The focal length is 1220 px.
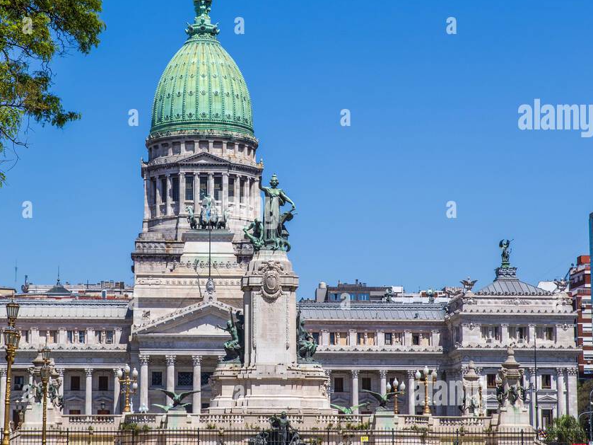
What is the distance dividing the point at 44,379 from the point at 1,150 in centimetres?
2379

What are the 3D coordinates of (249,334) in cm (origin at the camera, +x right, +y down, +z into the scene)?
(-226, 535, 5800)

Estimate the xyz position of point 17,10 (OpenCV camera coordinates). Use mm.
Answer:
(-7209, -5461, 31315)

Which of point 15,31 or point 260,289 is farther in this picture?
point 260,289

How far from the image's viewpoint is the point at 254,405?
55.7 metres

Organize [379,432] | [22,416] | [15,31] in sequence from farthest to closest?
[22,416] > [379,432] > [15,31]

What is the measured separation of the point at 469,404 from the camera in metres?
77.3

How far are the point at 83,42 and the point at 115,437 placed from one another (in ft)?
83.3

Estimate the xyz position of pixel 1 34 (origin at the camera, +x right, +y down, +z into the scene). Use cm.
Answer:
(-717, -457, 2946)

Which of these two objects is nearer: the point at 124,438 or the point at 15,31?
the point at 15,31

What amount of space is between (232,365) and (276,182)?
9.91 m

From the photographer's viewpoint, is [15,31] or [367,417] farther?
[367,417]

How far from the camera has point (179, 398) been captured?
186ft

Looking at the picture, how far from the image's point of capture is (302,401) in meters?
56.4

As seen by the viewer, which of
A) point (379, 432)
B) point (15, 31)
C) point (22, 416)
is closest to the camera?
point (15, 31)

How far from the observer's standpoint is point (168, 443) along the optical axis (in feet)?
170

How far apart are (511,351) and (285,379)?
1531 cm

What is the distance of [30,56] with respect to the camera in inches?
1253

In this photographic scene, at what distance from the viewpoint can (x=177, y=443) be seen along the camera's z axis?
5095 cm

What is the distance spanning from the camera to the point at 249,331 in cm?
5807

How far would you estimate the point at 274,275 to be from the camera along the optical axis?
58.5 meters

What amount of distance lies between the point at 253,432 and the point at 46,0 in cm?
2411

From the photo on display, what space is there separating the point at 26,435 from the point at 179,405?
7316mm
